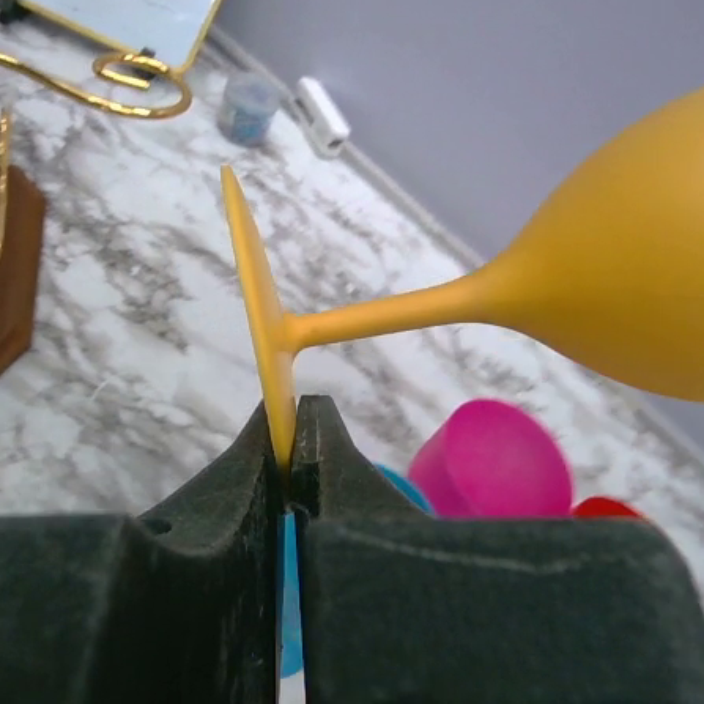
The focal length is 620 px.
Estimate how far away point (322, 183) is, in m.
0.69
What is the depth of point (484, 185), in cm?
67.9
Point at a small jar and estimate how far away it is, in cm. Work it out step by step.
Location: (249, 106)
Edges: (232, 140), (261, 77)
Size in the image = sqrt((261 - 232)^2 + (140 - 77)^2) = 69 px
Actual size ≈ 7.8 cm
Depth = focal length * actual size / size in the image = 620 * 7.8 / 69 = 70.1 cm
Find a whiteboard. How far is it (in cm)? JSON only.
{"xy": [126, 7], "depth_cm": 65.8}
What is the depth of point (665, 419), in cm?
67.3
